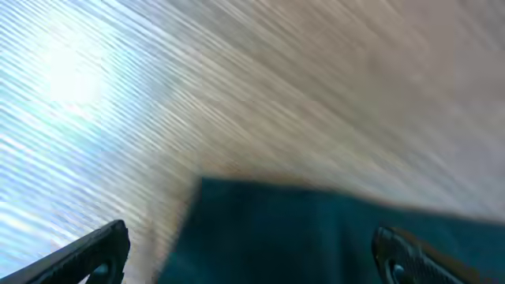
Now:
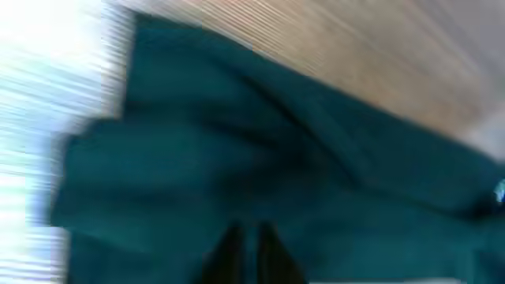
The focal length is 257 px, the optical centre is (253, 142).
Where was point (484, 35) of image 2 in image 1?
out of view
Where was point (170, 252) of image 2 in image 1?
out of view
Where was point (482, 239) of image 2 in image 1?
out of view
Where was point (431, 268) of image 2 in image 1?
out of view
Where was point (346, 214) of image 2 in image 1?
out of view
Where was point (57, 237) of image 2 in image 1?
out of view
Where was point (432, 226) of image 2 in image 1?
out of view
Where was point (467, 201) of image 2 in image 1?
out of view
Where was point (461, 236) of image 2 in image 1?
out of view
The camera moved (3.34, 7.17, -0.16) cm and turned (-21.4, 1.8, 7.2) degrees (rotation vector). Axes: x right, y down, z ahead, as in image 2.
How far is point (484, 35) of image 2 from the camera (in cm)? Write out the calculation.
Match in image 1: out of view, so can't triangulate
Depth by eye ≈ 24.7 cm
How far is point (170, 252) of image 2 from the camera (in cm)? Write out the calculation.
Match in image 1: out of view, so can't triangulate
Depth by eye ≈ 18.2 cm
